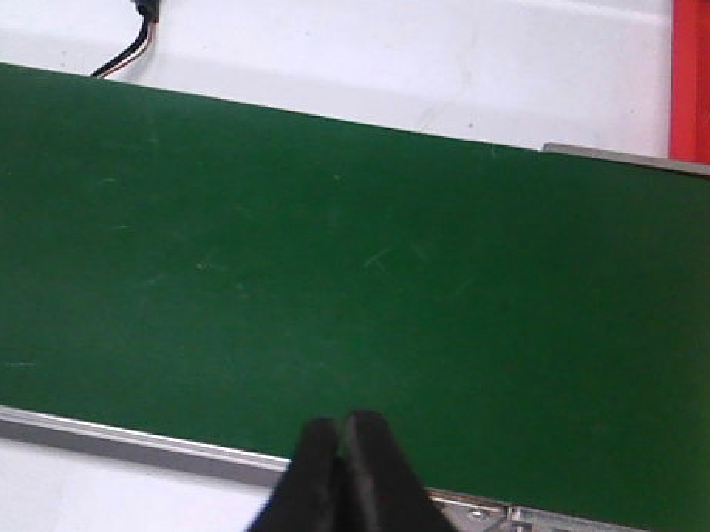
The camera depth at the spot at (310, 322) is 0.292 m.
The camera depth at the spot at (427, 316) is 0.295 m.
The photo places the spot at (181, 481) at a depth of 0.335 m.
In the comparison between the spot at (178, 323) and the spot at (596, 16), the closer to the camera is the spot at (178, 323).
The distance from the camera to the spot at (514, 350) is 0.290 m.
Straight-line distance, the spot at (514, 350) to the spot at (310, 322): 0.078 m.
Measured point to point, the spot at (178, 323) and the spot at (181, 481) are 0.086 m apart.
